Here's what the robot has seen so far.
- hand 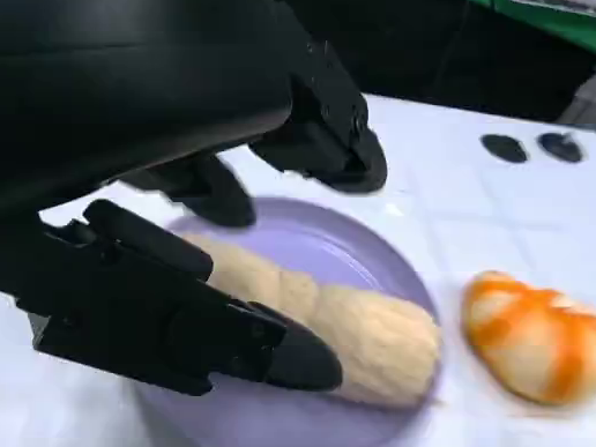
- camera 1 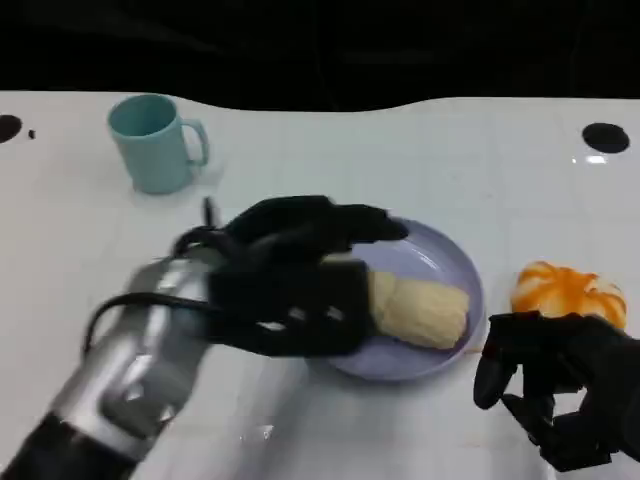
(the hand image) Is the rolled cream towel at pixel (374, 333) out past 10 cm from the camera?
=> Yes
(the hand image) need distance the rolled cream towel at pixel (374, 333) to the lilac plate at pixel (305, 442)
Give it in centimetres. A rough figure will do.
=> ~7 cm
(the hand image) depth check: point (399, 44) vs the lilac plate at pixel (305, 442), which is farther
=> Point (399, 44)
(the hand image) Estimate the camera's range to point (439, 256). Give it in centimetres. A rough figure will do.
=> ~36 cm
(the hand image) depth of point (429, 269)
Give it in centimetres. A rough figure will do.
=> ~34 cm
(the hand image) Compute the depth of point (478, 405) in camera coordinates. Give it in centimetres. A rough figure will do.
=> ~27 cm
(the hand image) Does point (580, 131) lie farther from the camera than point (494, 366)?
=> Yes
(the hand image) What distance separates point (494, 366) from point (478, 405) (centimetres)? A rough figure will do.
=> ~3 cm
